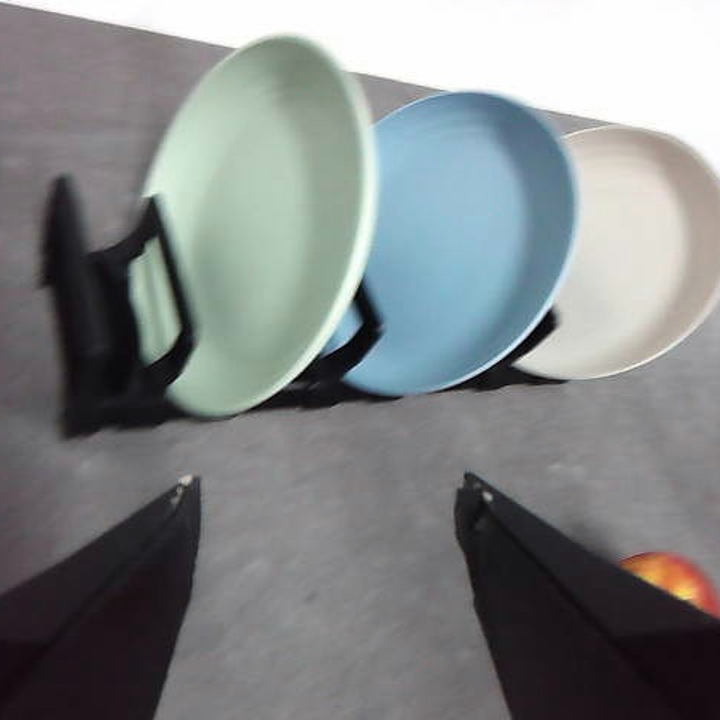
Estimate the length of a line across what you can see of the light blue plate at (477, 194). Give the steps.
Physical size ≈ 18.7 cm
Edges: (450, 386), (485, 95)
Size in the image = √((485 − 450)² + (386 − 95)²) = 293 px
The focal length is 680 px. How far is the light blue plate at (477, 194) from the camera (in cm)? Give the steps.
Distance from the camera = focal length × physical size ÷ size in the image = 680 × 18.7 ÷ 293 = 43.4 cm
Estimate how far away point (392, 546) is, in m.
0.41
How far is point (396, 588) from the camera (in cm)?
39.4
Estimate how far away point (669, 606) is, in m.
0.08
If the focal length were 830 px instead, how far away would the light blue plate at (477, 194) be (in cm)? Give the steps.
Distance from the camera = focal length × physical size ÷ size in the image = 830 × 18.7 ÷ 293 = 53.0 cm
